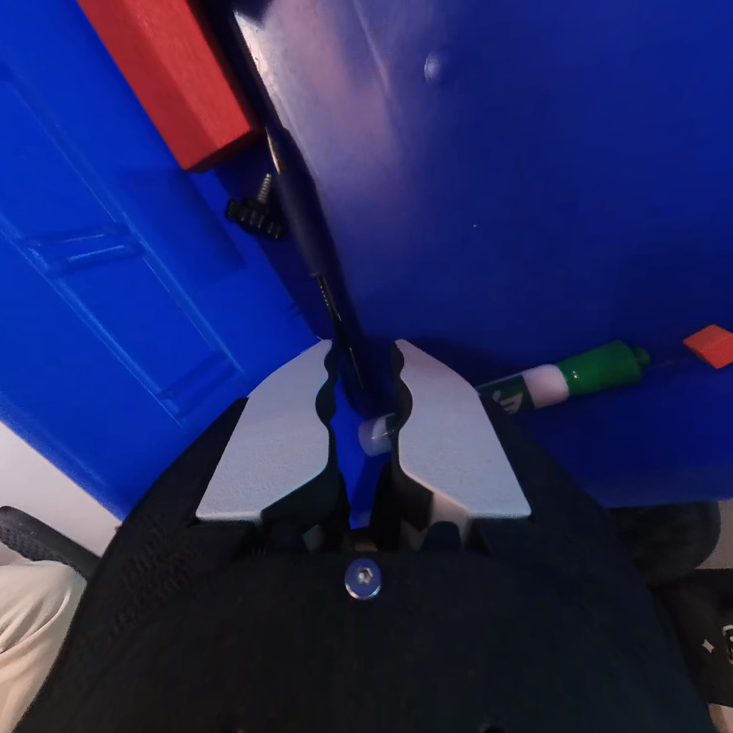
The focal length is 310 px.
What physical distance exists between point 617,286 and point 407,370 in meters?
0.09

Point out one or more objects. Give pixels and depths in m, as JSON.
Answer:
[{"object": "dark screwdriver", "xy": [313, 246], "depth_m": 0.124}, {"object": "blue bin", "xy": [119, 277], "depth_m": 0.088}]

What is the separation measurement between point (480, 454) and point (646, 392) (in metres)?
0.09

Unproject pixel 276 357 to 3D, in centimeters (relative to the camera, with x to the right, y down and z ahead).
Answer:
(-3.8, -0.4, 13.2)

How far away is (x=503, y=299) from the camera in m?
0.13

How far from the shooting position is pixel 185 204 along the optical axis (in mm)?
112

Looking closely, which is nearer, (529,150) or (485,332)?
(529,150)

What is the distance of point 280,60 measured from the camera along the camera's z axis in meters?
0.10

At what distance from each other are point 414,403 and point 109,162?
0.386 ft

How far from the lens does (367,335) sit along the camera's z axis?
15.1cm

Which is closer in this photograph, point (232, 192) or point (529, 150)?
point (529, 150)

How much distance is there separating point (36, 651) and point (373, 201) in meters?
0.69

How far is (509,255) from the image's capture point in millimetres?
119

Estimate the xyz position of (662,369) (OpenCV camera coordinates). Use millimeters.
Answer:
(119, 1, 123)

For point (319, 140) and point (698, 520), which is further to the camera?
point (698, 520)

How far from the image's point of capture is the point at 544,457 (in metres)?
0.07

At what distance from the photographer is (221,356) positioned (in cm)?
10.9

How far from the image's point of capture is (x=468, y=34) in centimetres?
9.3
